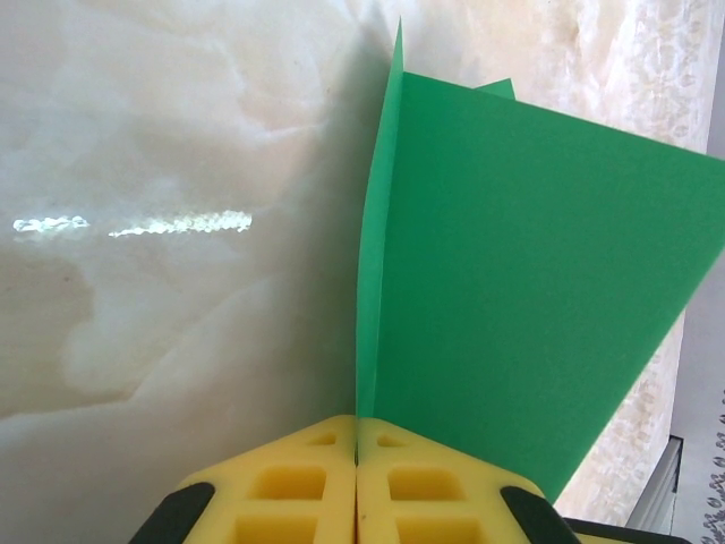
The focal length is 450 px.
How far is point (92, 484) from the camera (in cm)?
7.0
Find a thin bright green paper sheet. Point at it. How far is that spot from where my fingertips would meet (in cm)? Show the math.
Where the fingertips would meet: at (359, 438), depth: about 9.4 cm
Thin bright green paper sheet: at (537, 244), depth: about 9.3 cm
Ahead = object depth - fingertip depth = 9.3 - 9.4 = -0.1 cm
Right of the fingertips: about 3.7 cm
Down from the fingertips: about -4.1 cm
Distance = sqrt(ahead^2 + right^2 + down^2) = sqrt((-0.1)^2 + 3.7^2 + (-4.1)^2) = 5.5 cm
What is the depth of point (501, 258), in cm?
9.6
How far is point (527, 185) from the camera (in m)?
0.09
